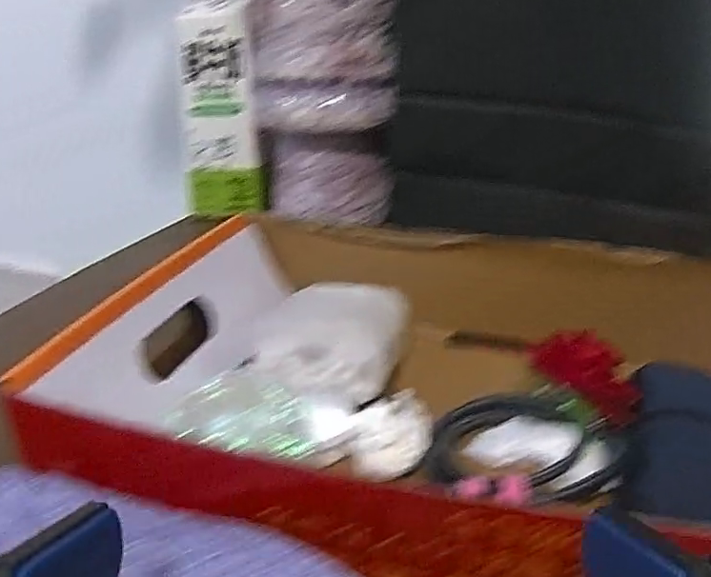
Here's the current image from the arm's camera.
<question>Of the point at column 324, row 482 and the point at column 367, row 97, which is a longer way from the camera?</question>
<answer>point at column 367, row 97</answer>
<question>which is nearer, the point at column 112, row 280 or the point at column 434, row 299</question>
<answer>point at column 434, row 299</answer>
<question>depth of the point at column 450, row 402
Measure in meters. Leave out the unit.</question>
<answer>0.373</answer>
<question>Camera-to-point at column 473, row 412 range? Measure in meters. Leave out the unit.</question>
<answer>0.343</answer>
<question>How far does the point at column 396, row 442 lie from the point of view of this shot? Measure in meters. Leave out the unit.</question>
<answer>0.308</answer>
